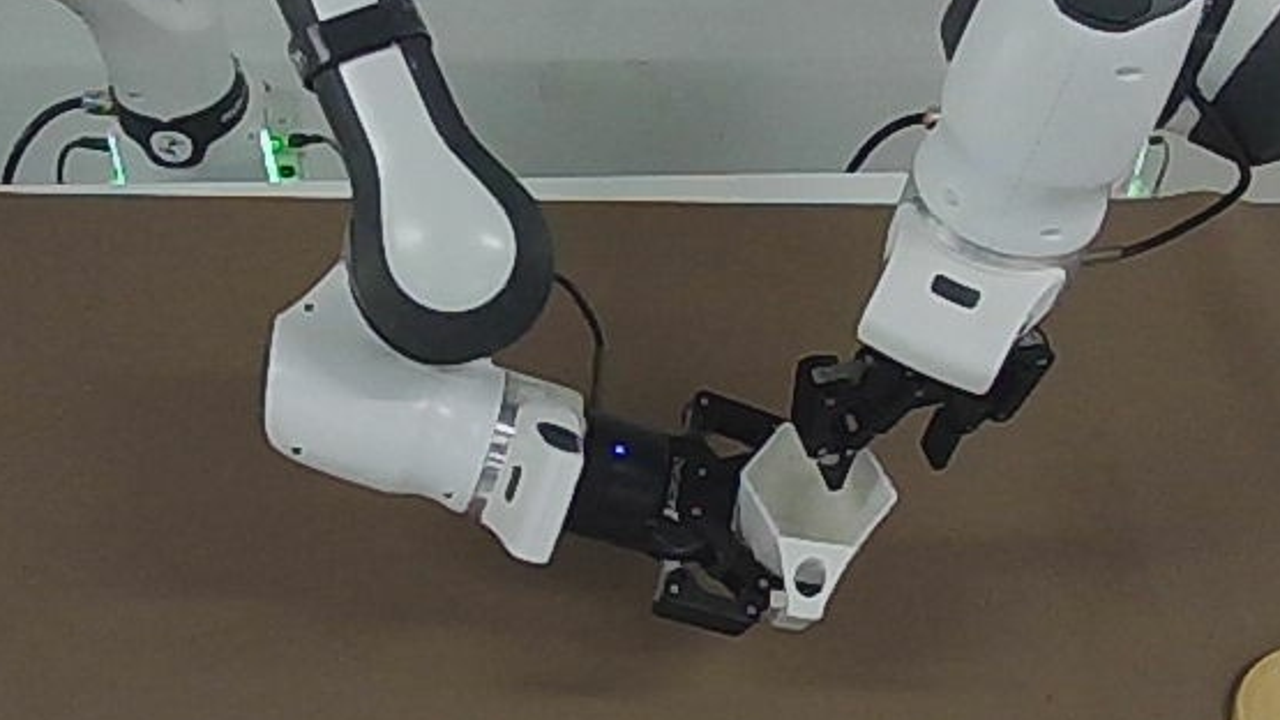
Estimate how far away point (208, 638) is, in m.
0.98
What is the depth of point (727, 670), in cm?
97.7
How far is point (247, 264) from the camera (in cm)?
119.2
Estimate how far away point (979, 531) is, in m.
1.05
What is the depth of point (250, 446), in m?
1.08
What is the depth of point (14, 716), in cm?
94.5
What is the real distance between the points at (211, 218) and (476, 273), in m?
0.62
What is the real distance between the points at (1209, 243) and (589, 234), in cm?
52.9
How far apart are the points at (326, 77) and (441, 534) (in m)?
0.42
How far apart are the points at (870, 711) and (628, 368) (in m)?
0.34
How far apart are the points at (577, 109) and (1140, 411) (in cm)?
106.9
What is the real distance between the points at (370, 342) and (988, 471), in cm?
52.4
